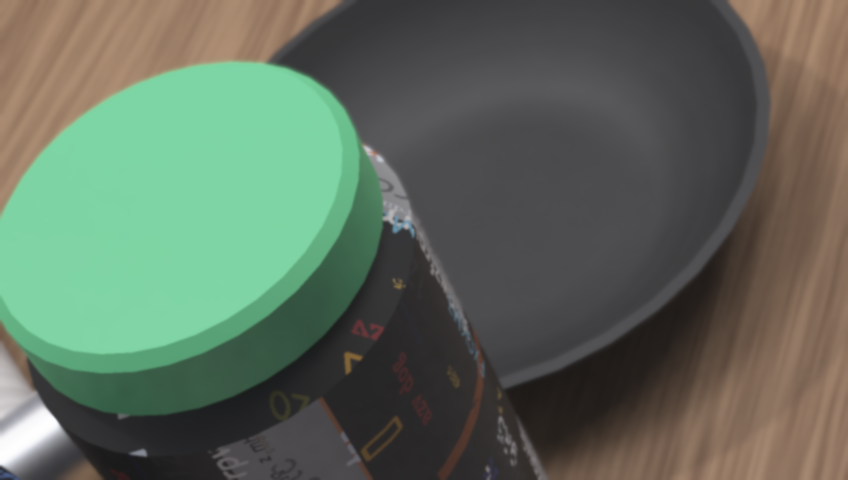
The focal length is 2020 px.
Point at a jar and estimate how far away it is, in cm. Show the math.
Pixel: (244, 295)
Endpoints: (59, 423), (427, 239)
Size in the image = sqrt((427 - 59)^2 + (423 - 239)^2) = 411 px
Actual size ≈ 6.4 cm
Depth = focal length * actual size / size in the image = 2020 * 6.4 / 411 = 31.5 cm
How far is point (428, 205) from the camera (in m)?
0.485
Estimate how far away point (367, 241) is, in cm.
30.3
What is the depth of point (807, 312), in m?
0.435
